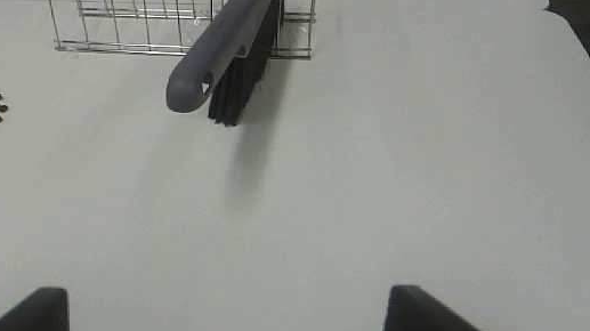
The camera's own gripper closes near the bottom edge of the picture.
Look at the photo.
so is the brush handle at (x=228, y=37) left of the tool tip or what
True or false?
false

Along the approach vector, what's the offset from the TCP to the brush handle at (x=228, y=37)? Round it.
37 cm

